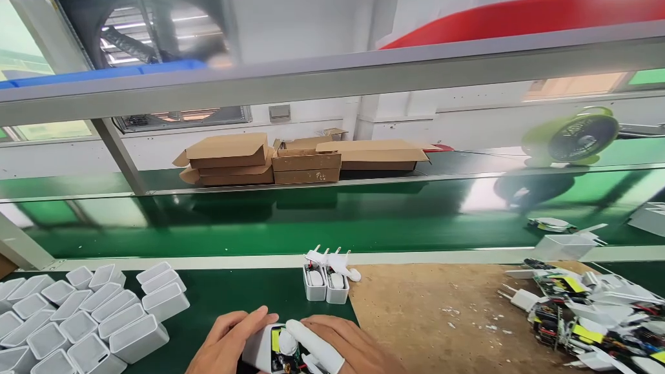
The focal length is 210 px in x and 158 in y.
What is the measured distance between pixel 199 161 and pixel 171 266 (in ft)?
1.658

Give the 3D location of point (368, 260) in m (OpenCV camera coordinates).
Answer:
(0.067, 0.197, 0.477)

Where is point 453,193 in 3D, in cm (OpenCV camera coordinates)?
(112.3, 9.1, 262.2)

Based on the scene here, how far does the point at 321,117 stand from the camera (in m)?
2.034

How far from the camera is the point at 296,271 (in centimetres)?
39.7

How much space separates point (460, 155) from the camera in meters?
1.301

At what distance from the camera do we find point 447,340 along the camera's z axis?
0.354m

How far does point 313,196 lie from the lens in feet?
3.088

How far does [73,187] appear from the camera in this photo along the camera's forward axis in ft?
4.332

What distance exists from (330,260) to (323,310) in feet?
0.399

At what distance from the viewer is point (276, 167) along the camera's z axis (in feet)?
2.585

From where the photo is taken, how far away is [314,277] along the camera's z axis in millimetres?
364

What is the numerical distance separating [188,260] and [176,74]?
0.410m

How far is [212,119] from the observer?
1940mm

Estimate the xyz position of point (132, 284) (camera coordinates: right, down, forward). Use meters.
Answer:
(-0.399, 0.271, 0.336)
